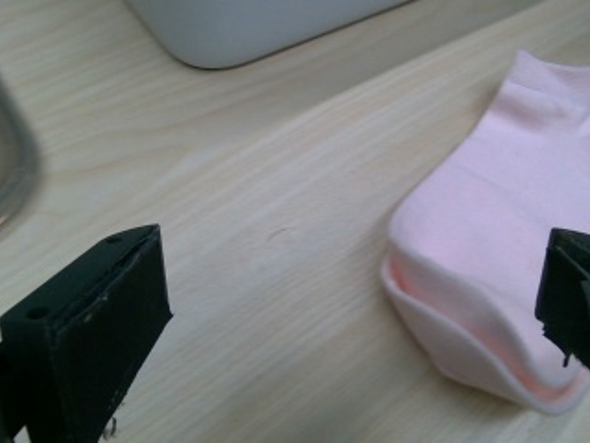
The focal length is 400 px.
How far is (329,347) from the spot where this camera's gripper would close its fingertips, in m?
0.044

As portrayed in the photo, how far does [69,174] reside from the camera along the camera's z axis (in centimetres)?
17.2

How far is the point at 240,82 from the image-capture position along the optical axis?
0.204 meters

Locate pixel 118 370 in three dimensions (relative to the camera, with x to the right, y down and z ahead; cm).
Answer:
(-3.2, 2.7, 7.4)

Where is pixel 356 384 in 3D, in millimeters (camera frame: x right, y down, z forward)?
(21, 54, 132)

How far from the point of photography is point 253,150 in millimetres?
181

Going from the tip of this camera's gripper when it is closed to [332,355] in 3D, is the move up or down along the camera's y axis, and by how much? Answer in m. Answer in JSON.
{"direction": "down", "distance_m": 0.038}

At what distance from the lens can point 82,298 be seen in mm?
66

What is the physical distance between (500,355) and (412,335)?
0.098 feet

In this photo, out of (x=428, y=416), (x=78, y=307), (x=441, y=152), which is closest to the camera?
(x=78, y=307)

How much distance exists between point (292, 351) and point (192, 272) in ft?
0.154

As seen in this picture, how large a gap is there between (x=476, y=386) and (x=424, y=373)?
0.054ft

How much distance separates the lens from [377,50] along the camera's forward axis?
0.222 metres

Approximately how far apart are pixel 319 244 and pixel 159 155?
81mm

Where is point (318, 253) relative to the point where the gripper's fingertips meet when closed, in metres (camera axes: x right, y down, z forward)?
(-0.006, 0.005, 0.043)

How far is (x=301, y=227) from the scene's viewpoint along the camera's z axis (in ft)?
0.531

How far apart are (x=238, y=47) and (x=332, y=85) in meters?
0.050

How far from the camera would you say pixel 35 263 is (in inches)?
5.93

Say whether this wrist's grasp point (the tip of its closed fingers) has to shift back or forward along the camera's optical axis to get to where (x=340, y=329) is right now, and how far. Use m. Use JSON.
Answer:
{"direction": "forward", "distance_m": 0.029}

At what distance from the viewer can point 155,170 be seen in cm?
17.4

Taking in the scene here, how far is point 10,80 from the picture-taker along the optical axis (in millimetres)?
198

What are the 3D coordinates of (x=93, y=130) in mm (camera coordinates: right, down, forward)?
(-90, -41, 184)

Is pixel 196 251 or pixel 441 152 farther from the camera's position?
pixel 441 152

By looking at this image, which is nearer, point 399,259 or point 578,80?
point 399,259

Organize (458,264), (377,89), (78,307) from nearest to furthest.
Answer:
(78,307) → (458,264) → (377,89)

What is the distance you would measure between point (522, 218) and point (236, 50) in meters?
0.153

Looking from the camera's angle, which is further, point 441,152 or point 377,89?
point 377,89
